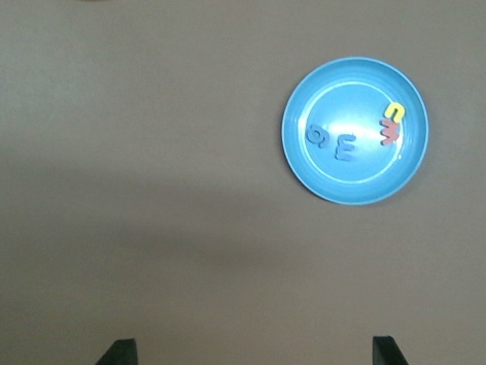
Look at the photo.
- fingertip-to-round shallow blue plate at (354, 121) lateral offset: right by 114 millimeters
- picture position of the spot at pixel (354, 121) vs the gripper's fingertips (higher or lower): higher
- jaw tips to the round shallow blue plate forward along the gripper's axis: 402 millimeters
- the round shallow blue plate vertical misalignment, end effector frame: up by 119 millimeters
